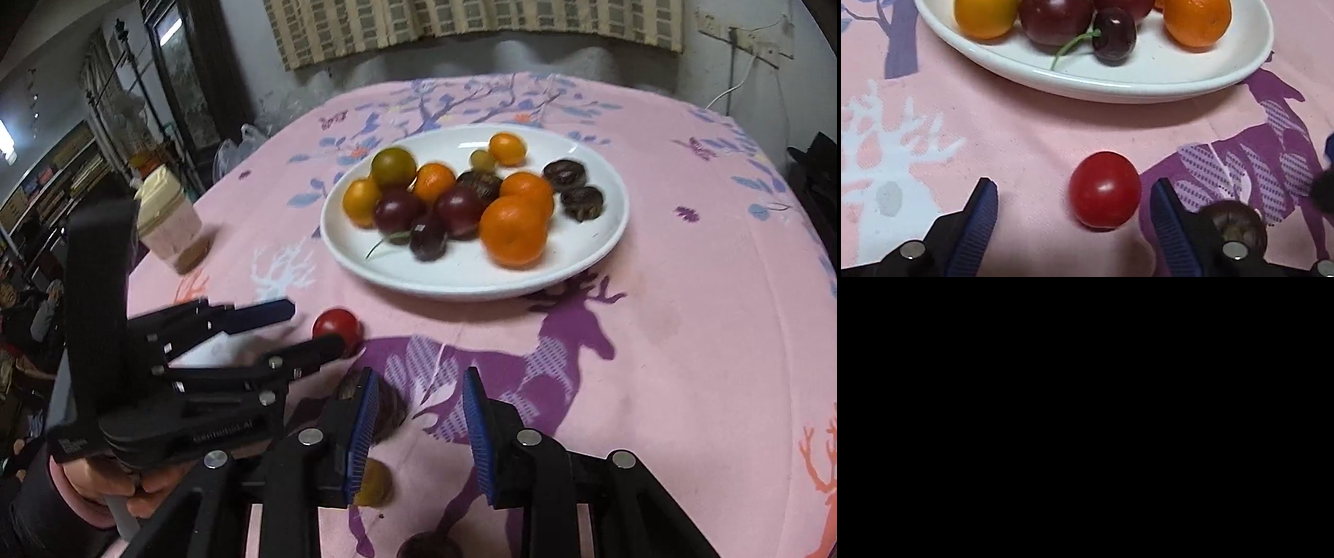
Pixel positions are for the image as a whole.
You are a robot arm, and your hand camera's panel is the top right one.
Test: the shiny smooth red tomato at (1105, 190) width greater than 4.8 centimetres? Nope
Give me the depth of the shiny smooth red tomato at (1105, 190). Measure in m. It's about 0.123 metres away.
